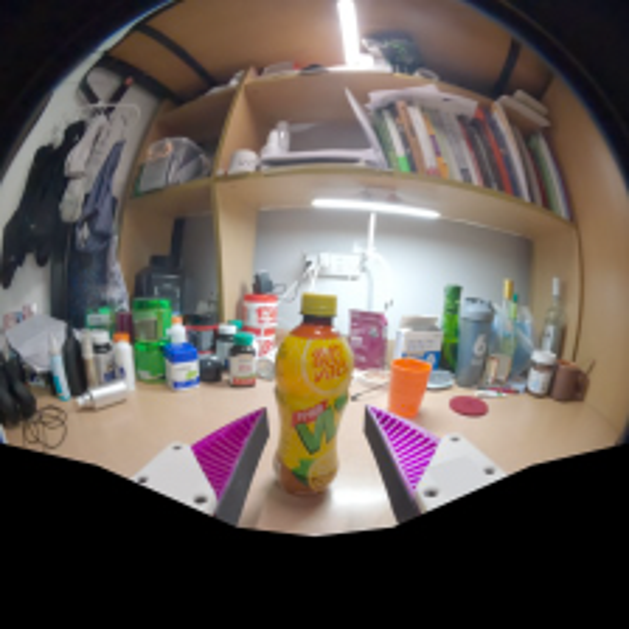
- Compare the depth of point (x=372, y=411) and point (x=262, y=315). Which is farther? Reply in plain English.
- The more distant is point (x=262, y=315).
- Compare the depth of point (x=492, y=355) and point (x=270, y=324). Which is farther? Reply in plain English.
- The more distant is point (x=270, y=324).
- Compare the depth of point (x=495, y=358) and point (x=414, y=433). Which is farther? Reply in plain English.
- The more distant is point (x=495, y=358).
